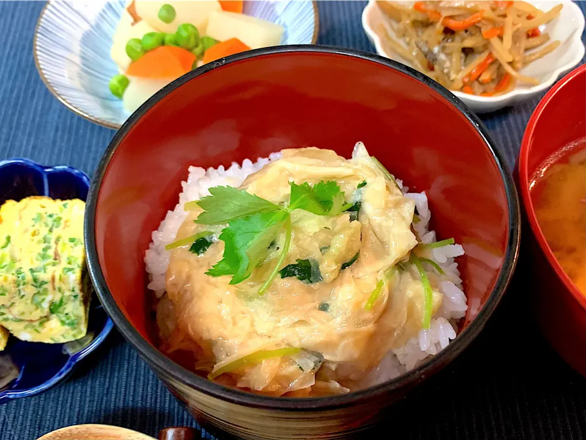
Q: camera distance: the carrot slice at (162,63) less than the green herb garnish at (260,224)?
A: no
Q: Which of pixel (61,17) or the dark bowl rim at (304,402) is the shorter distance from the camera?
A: dark bowl rim at (304,402)
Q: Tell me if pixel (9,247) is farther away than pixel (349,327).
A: yes
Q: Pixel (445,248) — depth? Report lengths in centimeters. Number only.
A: 25.8
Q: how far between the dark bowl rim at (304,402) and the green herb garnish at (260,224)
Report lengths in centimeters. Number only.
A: 6.3
